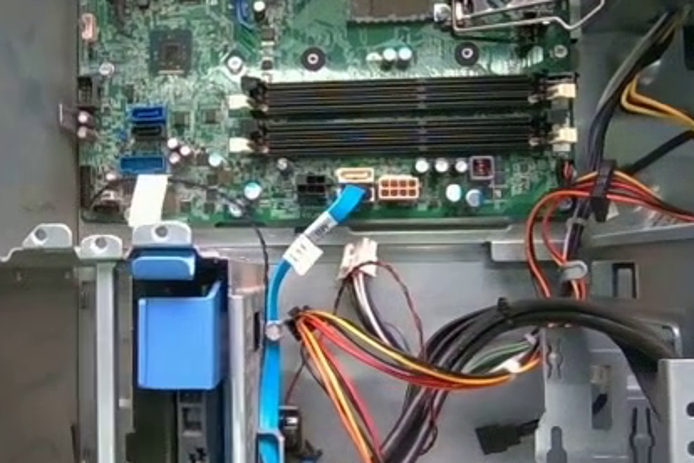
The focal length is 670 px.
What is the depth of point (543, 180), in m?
0.317
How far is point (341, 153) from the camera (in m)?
0.322
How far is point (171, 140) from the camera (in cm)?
32.3
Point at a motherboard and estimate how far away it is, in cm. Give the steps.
Location: (321, 12)
Opposite edges: (81, 30), (572, 30)
Apparent size = 572 - 81 = 491 px
True size ~ 24.2 cm
Distance from the camera = focal length * true size / apparent size = 670 * 24.2 / 491 = 33.0 cm
